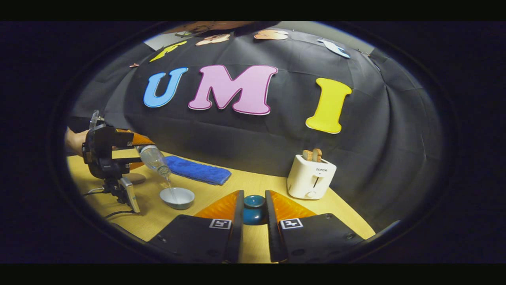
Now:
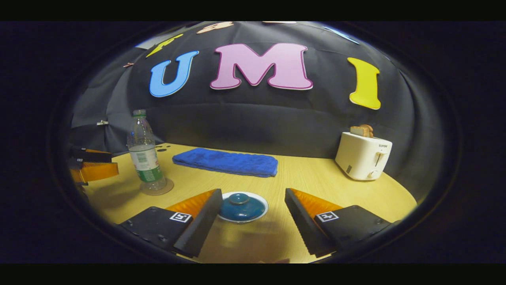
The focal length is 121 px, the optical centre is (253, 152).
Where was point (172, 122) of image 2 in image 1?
[158, 130]
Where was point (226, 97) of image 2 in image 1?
[199, 116]
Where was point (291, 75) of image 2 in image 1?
[253, 100]
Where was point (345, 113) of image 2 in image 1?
[300, 137]
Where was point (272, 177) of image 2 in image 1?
[219, 186]
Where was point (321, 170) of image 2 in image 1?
[267, 185]
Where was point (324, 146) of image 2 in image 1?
[279, 165]
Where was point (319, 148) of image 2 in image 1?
[274, 167]
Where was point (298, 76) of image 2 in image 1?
[259, 102]
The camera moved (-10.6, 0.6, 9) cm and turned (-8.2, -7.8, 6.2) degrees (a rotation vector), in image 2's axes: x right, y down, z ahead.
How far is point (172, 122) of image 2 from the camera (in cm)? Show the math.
Same point in image 1: (158, 130)
Lens distortion: too large to triangulate
Estimated depth ≈ 51.1 cm
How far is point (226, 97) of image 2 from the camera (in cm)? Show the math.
Same point in image 1: (199, 116)
Lens distortion: too large to triangulate
Estimated depth ≈ 40.6 cm
